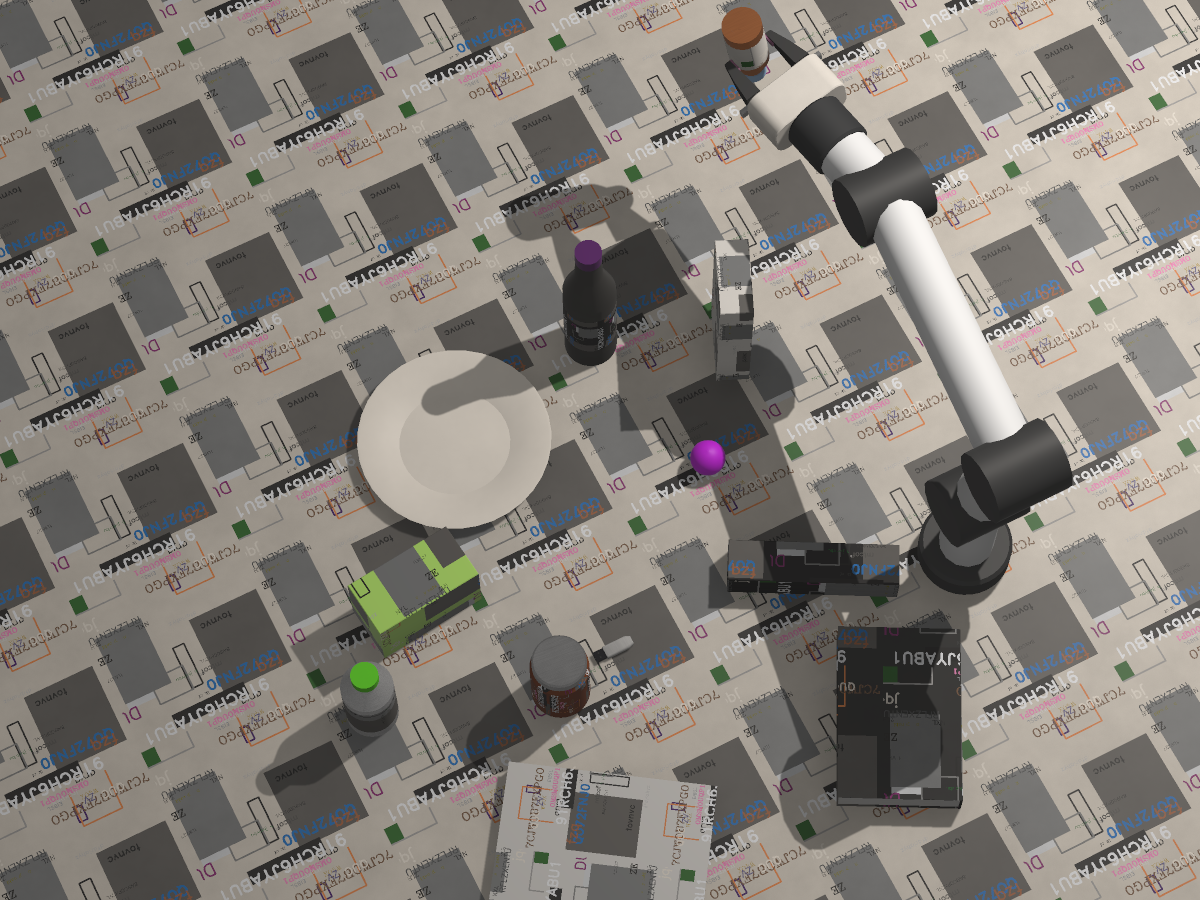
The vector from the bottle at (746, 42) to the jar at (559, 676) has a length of 2 feet.
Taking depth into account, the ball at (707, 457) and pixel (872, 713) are 1 foot apart.
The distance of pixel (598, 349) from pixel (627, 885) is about 2 feet.
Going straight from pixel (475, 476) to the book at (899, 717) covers 2 feet.
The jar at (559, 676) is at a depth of 12 feet.
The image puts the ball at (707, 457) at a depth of 12 feet.
